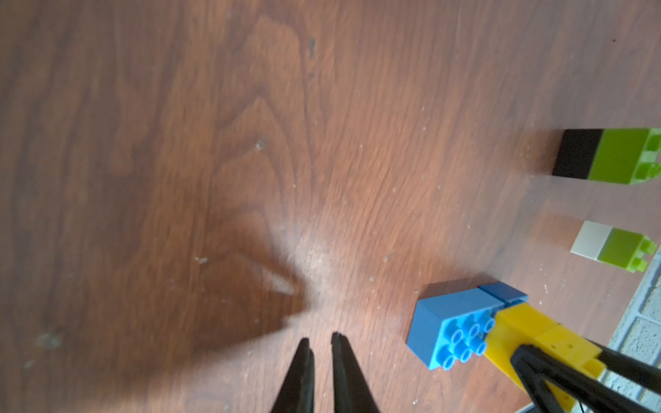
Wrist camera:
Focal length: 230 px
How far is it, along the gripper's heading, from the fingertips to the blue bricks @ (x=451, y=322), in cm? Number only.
2.9
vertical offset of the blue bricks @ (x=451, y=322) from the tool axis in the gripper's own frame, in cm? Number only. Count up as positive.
-2.7
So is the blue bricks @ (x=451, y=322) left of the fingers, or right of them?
right
